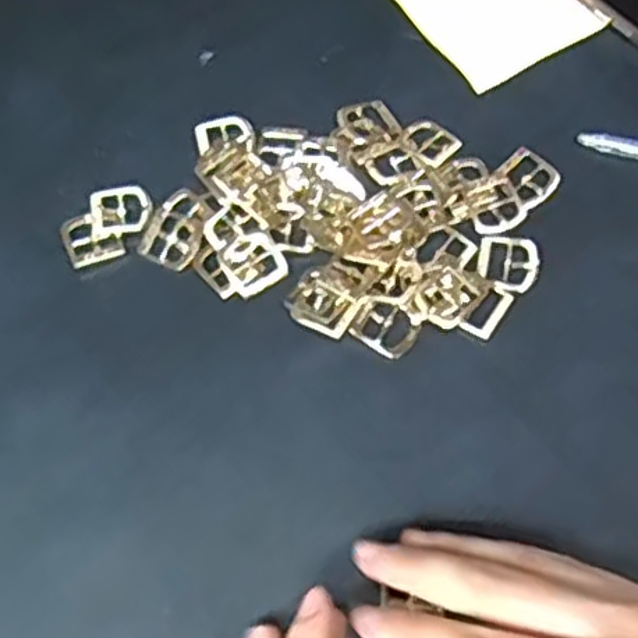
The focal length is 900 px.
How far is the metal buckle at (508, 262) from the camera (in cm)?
41.0
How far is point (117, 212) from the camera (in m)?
0.423
